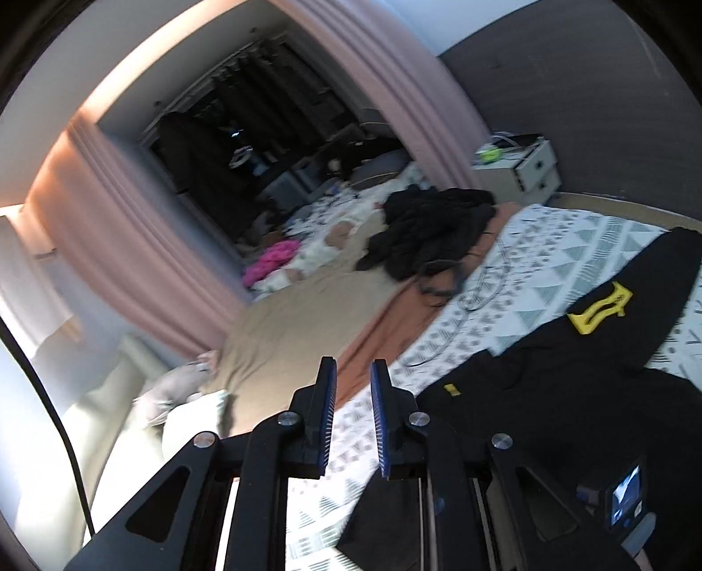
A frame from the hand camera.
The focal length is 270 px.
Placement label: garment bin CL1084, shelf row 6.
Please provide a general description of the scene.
The photo shows a tilted view of a bedroom, with a bed covered in layered fabrics and dark clothing lying on top. Long curtains frame a recess holding hanging dark garments, and a small set of drawers stands beside the bed. The two dark jaws of a gripper extend into the view from the bottom edge.

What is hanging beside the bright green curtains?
The curtains are pink rather than bright green, and dark garments hang in the recess between them.

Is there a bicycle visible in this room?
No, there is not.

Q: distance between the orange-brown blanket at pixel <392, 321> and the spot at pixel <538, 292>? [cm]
The estimated distance from the spot at pixel <538, 292> to the orange-brown blanket at pixel <392, 321> is 43.9 centimetres.

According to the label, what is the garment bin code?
CL1084

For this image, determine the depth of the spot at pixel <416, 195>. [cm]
In camera coordinates, the spot at pixel <416, 195> has a depth of 100.2 centimetres.

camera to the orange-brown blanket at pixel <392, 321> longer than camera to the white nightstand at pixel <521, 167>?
no

